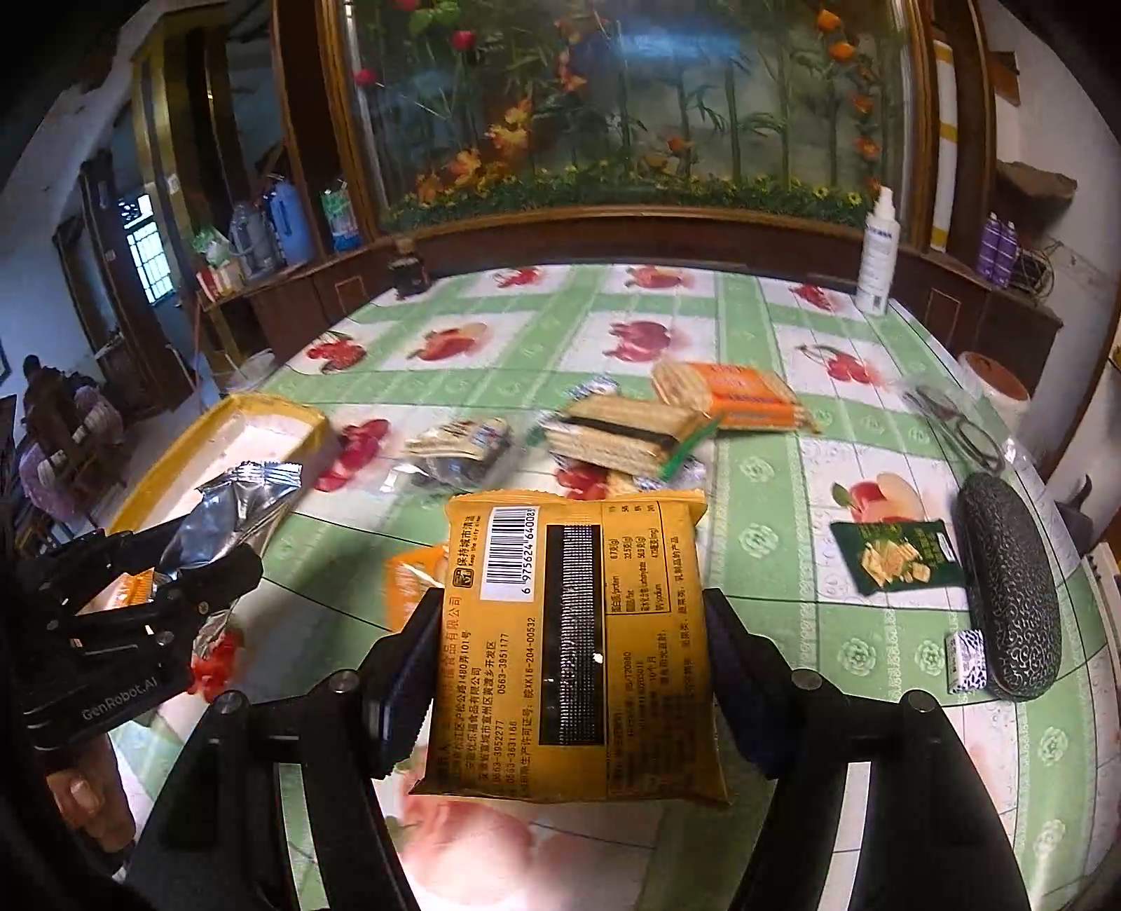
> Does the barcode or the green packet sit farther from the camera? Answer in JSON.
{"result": "green packet"}
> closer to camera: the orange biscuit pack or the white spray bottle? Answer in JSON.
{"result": "orange biscuit pack"}
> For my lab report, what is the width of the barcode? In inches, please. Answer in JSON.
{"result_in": 0.5}
